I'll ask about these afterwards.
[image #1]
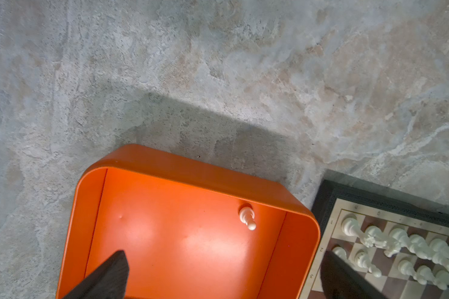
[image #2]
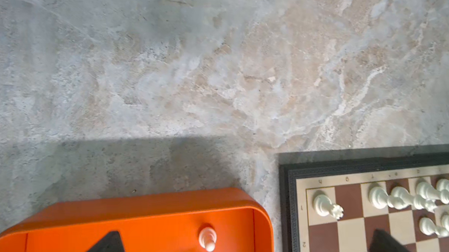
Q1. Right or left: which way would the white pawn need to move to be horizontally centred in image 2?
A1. left

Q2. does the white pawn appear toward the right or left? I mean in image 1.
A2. right

